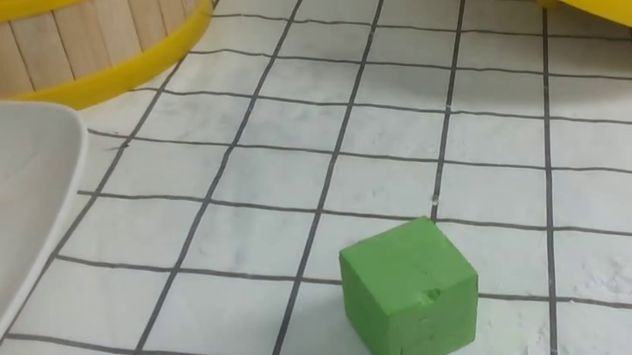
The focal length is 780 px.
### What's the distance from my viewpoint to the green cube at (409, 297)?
The green cube at (409, 297) lies at roughly 24.6 centimetres from the camera.

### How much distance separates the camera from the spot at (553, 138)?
Seen from the camera, the spot at (553, 138) lies at a depth of 36.7 centimetres.

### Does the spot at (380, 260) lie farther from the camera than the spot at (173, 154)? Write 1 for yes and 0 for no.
0

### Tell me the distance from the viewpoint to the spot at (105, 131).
In this image, the depth of the spot at (105, 131) is roughly 39.6 centimetres.

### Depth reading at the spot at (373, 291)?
From the viewpoint of this photo, the spot at (373, 291) is 24.9 centimetres away.

